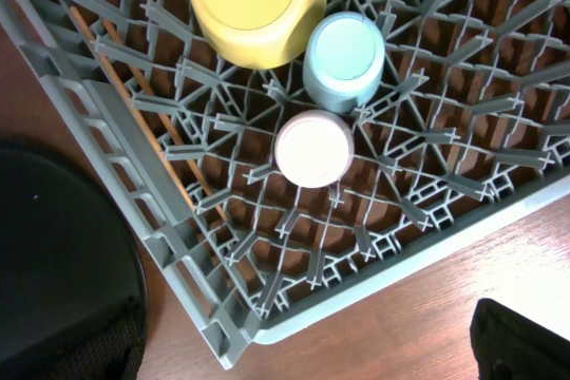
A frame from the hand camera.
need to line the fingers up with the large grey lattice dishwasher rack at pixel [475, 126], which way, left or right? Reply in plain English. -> Right, judging by the image.
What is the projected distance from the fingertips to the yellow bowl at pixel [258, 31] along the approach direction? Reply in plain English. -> Approx. 22.4 cm.
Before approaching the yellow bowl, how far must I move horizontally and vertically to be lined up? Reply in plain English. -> Translate 4.0 cm left and 7.3 cm up.
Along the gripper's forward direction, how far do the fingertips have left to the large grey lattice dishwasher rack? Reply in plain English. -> Around 27.6 cm to go.
